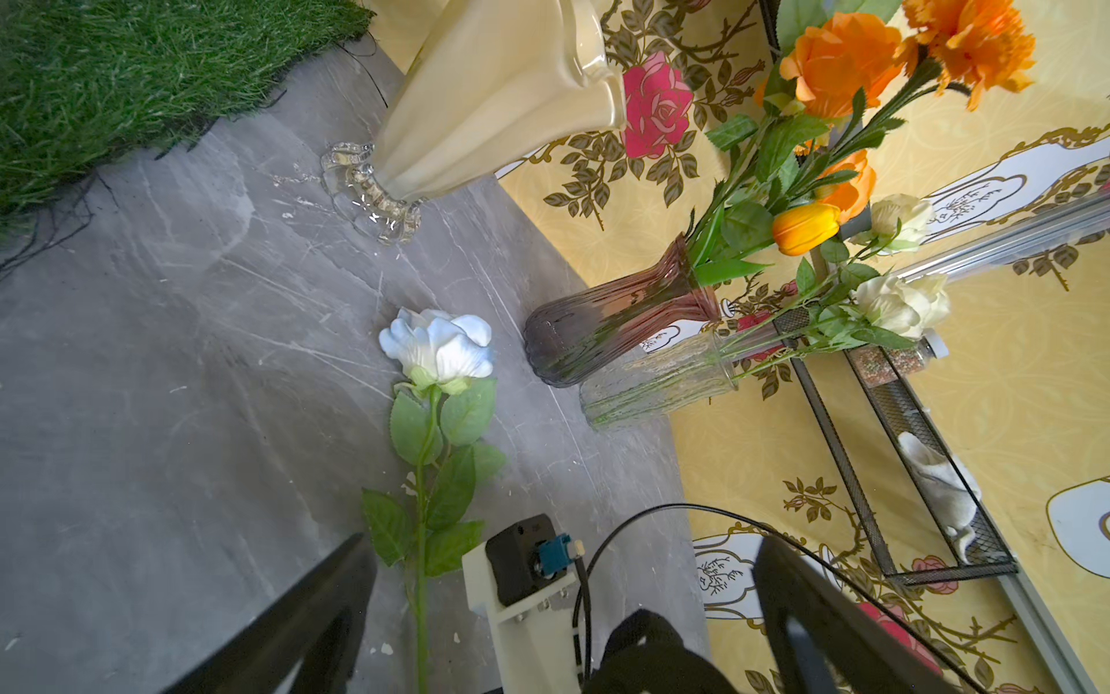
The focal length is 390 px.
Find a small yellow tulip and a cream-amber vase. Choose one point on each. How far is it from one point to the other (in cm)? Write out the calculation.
Small yellow tulip: at (807, 225), depth ≈ 29.7 cm
Cream-amber vase: at (510, 82), depth ≈ 23.9 cm
Gap in the image plane ≈ 23.0 cm
Depth gap = 29.7 − 23.9 = 5.8 cm
Straight-line distance = √(gap in the image plane² + depth gap²) = √(23.0² + 5.8²) = 23.7 cm
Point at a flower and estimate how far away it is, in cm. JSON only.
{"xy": [657, 92], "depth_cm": 52.7}
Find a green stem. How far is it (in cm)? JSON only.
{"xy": [433, 394], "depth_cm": 31.1}
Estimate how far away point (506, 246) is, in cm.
53.1
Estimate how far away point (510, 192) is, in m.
0.630
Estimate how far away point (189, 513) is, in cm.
18.4
